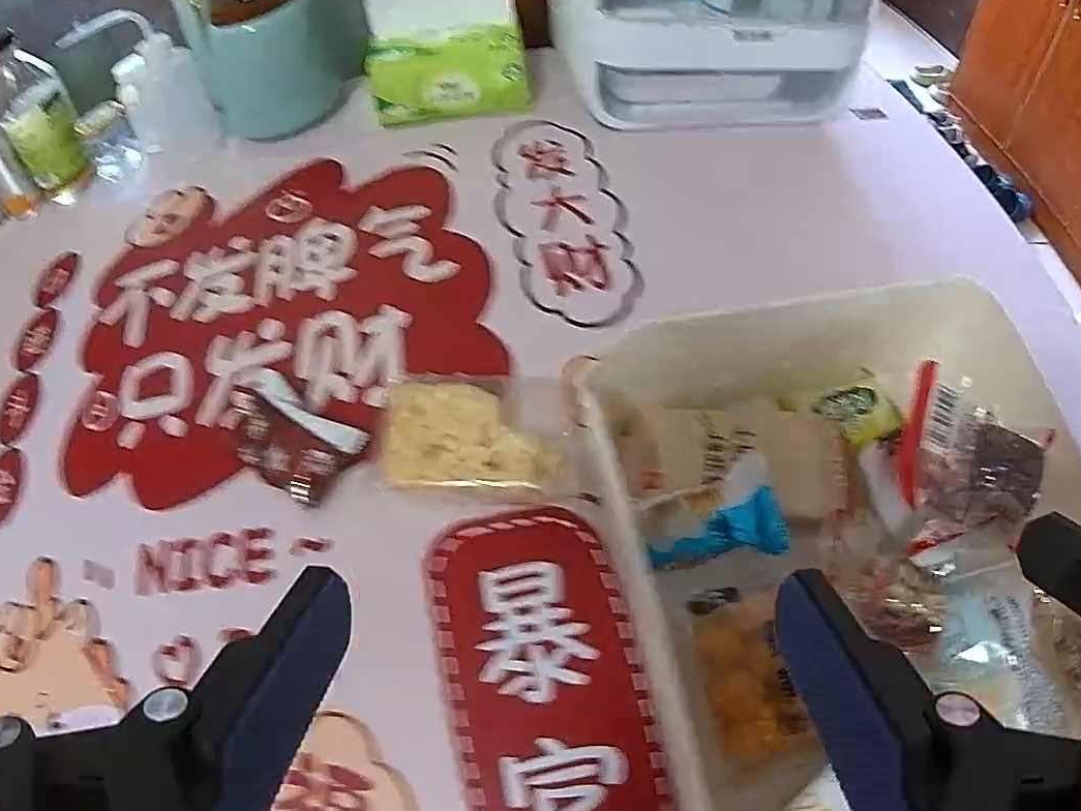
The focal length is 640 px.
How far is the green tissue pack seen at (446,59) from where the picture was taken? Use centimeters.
45.6 centimeters
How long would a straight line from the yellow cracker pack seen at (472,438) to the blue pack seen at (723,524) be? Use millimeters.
129 millimeters
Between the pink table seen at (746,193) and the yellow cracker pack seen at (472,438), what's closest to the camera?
the yellow cracker pack
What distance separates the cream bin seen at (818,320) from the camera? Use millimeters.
297 millimeters
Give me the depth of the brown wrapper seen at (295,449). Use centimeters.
34.4 centimeters
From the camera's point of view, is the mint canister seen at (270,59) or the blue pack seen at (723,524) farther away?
the mint canister
